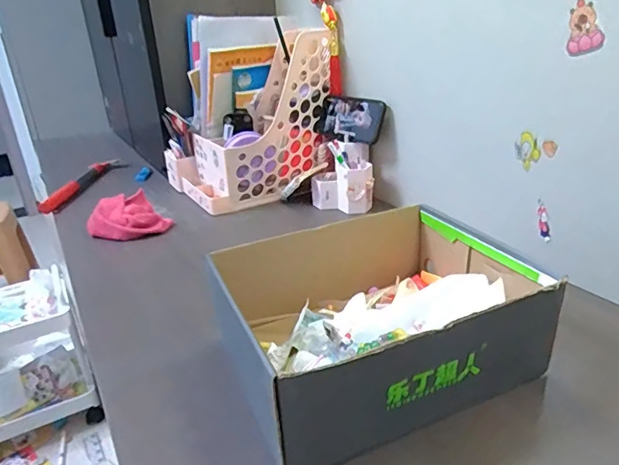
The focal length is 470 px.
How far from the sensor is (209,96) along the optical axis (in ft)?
3.08

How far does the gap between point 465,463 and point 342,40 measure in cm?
78.6

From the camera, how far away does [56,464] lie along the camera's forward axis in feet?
4.51

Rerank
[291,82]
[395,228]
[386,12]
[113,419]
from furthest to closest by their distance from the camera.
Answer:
1. [291,82]
2. [386,12]
3. [395,228]
4. [113,419]

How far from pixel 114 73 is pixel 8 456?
1266 mm

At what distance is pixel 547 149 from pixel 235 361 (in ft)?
1.53

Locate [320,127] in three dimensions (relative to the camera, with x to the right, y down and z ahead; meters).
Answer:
(0.022, -0.217, 0.968)

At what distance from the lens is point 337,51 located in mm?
947

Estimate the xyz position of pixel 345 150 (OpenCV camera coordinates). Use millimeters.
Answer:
(67, -153, 879)

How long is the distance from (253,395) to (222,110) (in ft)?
2.10

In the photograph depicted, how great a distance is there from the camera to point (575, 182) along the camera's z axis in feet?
1.91

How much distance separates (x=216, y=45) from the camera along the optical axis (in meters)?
0.91

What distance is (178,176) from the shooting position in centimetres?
104.3

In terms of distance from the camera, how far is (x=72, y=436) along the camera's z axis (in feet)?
4.79

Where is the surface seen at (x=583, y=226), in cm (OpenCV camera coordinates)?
(34.0, -0.7, 58.4)

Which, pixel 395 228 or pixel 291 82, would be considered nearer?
pixel 395 228

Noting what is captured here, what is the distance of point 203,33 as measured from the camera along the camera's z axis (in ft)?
2.96

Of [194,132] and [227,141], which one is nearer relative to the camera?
[227,141]

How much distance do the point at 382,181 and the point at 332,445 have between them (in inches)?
24.09

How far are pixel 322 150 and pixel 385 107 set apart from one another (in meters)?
0.17

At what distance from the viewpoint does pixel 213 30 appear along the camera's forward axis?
90.1 cm

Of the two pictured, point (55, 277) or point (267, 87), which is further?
point (55, 277)

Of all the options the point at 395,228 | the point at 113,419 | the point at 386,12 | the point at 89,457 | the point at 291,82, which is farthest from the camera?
the point at 89,457
